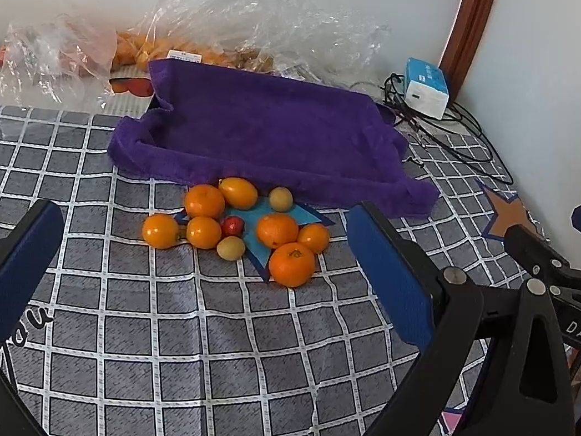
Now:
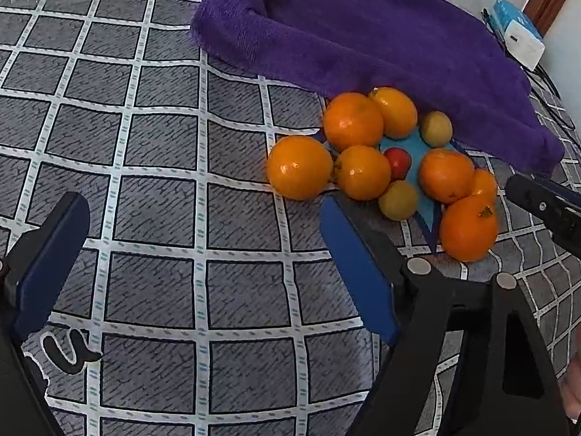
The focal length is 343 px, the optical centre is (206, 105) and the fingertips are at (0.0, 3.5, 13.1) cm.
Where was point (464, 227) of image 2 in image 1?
[282, 263]
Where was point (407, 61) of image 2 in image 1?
[278, 148]
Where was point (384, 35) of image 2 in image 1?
[261, 132]
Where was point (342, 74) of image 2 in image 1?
[200, 173]
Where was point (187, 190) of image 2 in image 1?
[99, 244]
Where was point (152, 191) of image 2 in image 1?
[81, 245]
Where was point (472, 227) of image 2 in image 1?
[286, 264]
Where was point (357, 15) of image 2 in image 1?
[241, 119]
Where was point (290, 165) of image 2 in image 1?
[153, 230]
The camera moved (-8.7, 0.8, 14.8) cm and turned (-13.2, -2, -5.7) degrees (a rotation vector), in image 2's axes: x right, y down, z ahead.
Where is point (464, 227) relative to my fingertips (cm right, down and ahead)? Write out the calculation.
In image 1: (282, 263)
Lens distortion: too large to triangulate
Depth by eye ~ 14.6 cm
Right of the camera ~ 14.8 cm
Down from the camera ~ 7.0 cm
Offset = (right, down, depth) - fingertips = (14.8, 7.0, 14.6) - (0.0, 3.5, 13.1) = (14.8, 3.5, 1.5) cm
Would closing now pinch that exact spot? no
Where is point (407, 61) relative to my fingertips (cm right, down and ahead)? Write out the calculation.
In image 1: (278, 148)
Lens distortion: too large to triangulate
Depth by eye ~ 27.8 cm
Right of the camera ~ 18.7 cm
Down from the camera ~ -4.1 cm
Offset = (right, down, depth) - fingertips = (18.7, -4.1, 27.8) - (0.0, 3.5, 13.1) = (18.7, -7.6, 14.7) cm
Would closing now pinch that exact spot? no
